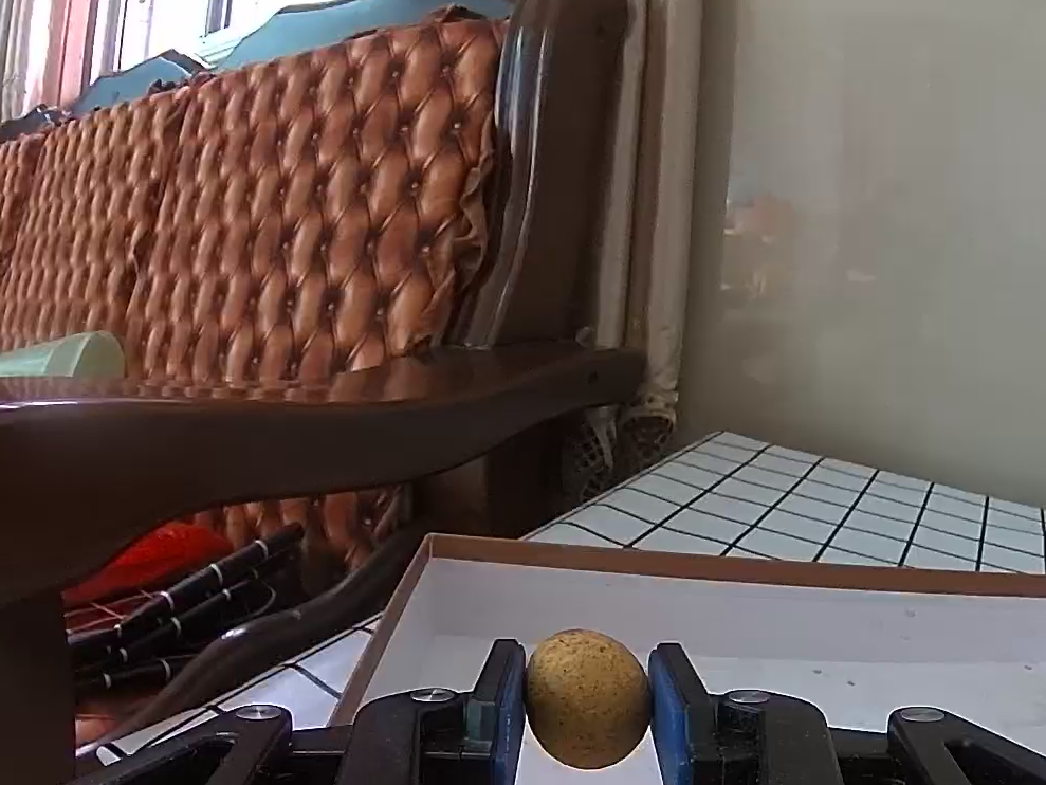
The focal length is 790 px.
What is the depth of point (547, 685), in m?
0.132
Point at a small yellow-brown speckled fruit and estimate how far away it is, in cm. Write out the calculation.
Pixel: (586, 683)
Edge pixels: (587, 631), (587, 768)
Span in pixels = 768 - 631 = 137 px
Actual span ~ 2.4 cm
Distance = focal length * actual span / span in pixels = 790 * 2.4 / 137 = 13.8 cm
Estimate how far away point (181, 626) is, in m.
0.489
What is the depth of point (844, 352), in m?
0.656
